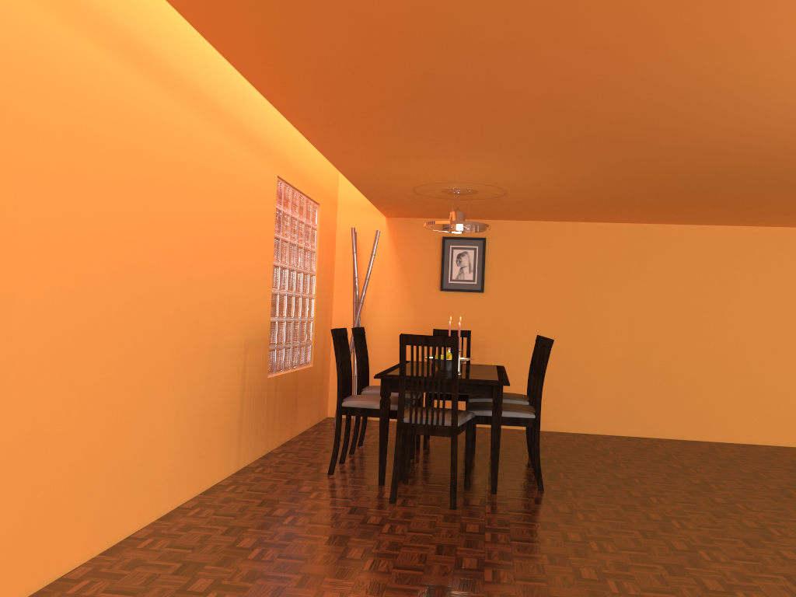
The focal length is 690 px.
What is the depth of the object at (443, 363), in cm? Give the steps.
Edges: (422, 357), (461, 367)
True span ≈ 24.1 cm
Apparent span = sqrt((461 - 422)^2 + (367 - 357)^2) = 40 px
Depth = focal length * true span / apparent span = 690 * 24.1 / 40 = 415.7 cm
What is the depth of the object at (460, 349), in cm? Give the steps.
Edges: (460, 317), (459, 375)
True span ≈ 32.4 cm
Apparent span = sqrt((460 - 459)^2 + (375 - 317)^2) = 58 px
Depth = focal length * true span / apparent span = 690 * 32.4 / 58 = 385.4 cm
